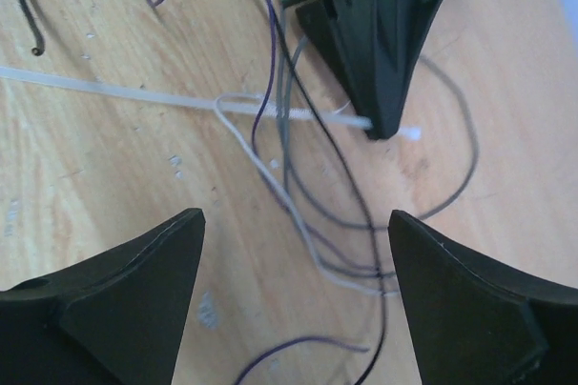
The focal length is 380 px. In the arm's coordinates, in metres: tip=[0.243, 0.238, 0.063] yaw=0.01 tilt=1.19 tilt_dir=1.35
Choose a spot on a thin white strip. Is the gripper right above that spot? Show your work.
Thin white strip: at (162, 97)
Spot straight below the gripper: (244, 232)
Gap right in the image ~ -0.047 m
Gap up in the image ~ 0.064 m
Image right, in the arm's axes = (cos(yaw), sin(yaw)) = (cos(0.01), sin(0.01)) = (1.000, 0.010)
Image up, in the arm's axes = (-sin(yaw), cos(yaw)) = (-0.010, 1.000)
Move = gap right * image right + gap up * image up = -0.047 * (1.000, 0.010) + 0.064 * (-0.010, 1.000) = (-0.048, 0.064) m
Target = tip + move = (0.243, 0.238) + (-0.048, 0.064) = (0.195, 0.302) m
Length of the move = sqrt((-0.048)**2 + 0.064**2) = 0.080 m
Lined up (within 0.02 m)? 0.080 >= 0.02, so no
